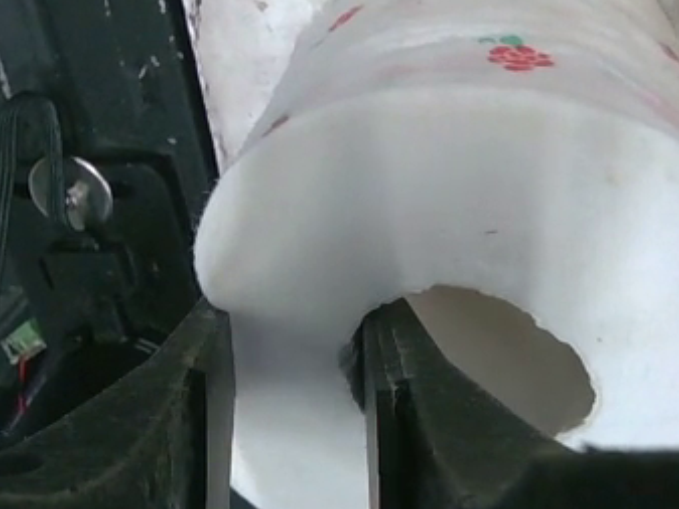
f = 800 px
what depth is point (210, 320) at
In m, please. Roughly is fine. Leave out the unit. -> 0.13
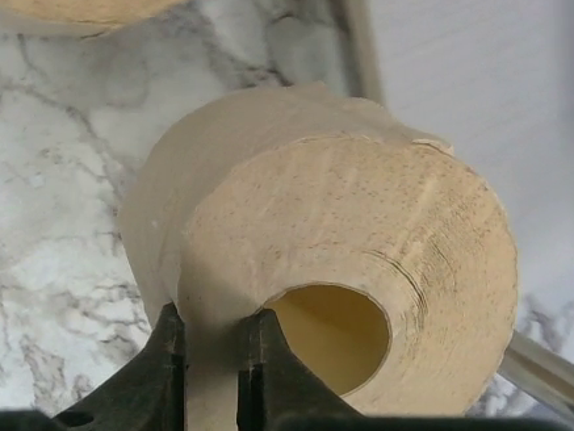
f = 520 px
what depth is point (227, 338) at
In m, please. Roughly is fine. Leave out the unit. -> 0.14
